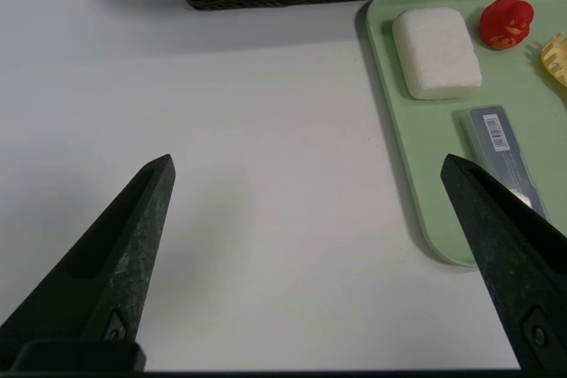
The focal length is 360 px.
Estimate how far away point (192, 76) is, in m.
0.329
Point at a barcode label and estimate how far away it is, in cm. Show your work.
Pixel: (493, 124)
Edges: (489, 114), (503, 151)
Apparent span = √((503 − 489)² + (151 − 114)²) = 40 px
Real span ≈ 3.4 cm
Distance = focal length × real span / apparent span = 360 × 3.4 / 40 = 30.6 cm
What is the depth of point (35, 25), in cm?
34.0
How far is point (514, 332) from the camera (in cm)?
8.6
